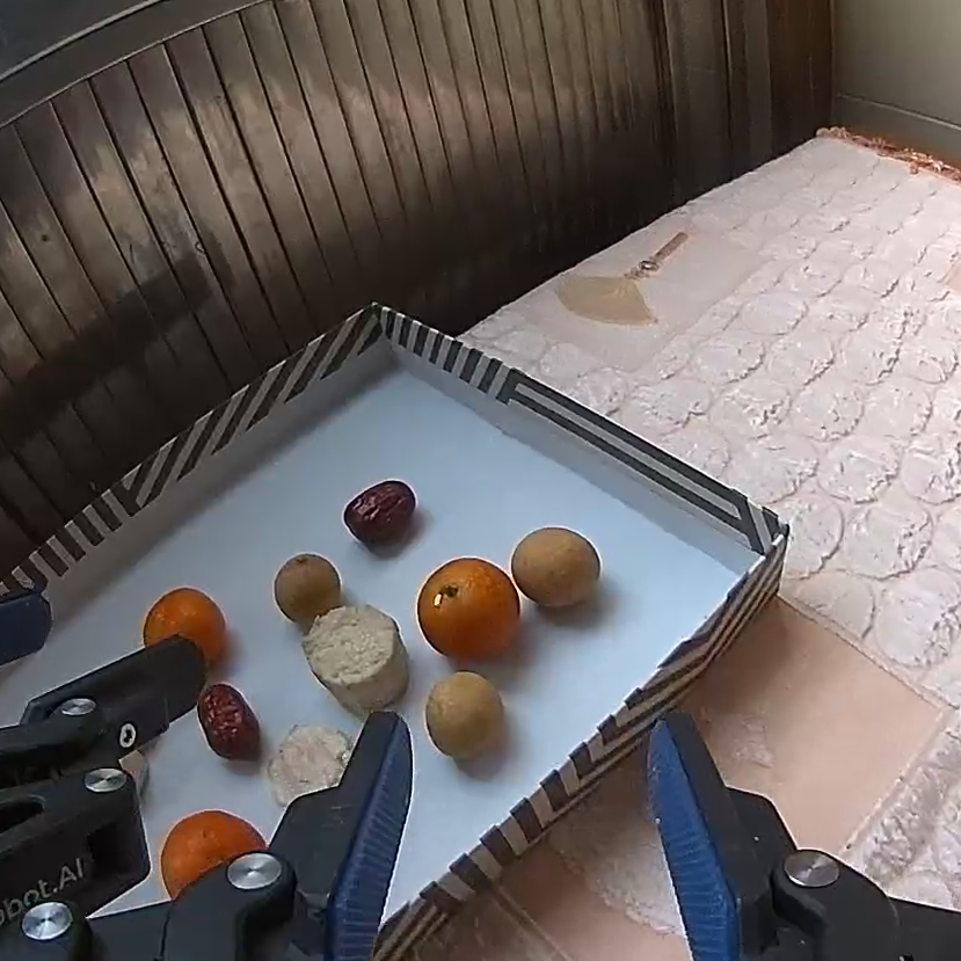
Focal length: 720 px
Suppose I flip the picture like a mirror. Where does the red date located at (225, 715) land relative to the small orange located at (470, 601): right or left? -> right
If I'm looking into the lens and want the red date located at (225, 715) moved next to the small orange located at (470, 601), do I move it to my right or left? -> left
